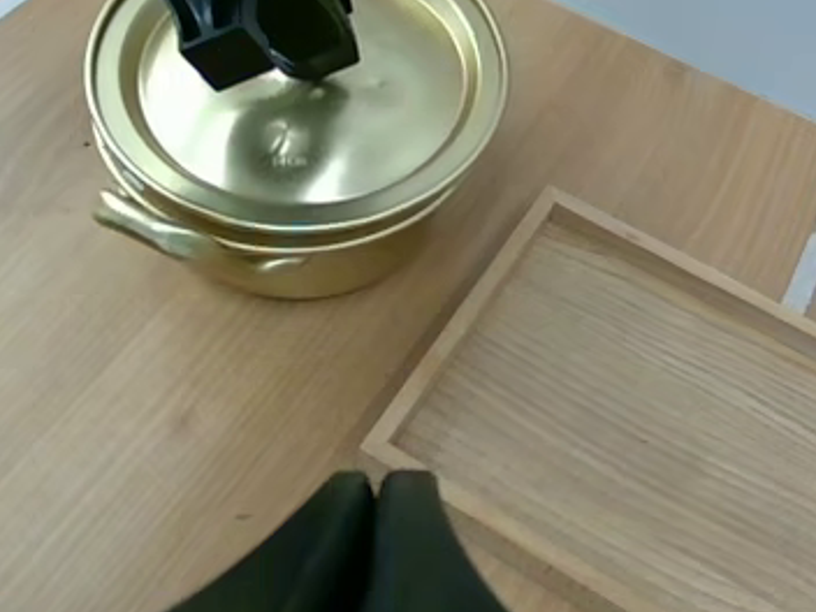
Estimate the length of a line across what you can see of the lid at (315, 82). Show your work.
Real size ≈ 17.2 cm
Opposite edges: (106, 140), (498, 33)
Apparent size = √((498 - 106)² + (140 - 33)²) = 406 px
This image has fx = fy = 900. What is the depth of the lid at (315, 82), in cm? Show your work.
Distance from the camera = focal length × real size / apparent size = 900 × 17.2 / 406 = 38.1 cm
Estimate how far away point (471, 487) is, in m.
0.357
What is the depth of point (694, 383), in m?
0.394
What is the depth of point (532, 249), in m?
0.424
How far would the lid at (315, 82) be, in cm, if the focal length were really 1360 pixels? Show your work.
Distance from the camera = focal length × real size / apparent size = 1360 × 17.2 / 406 = 57.6 cm
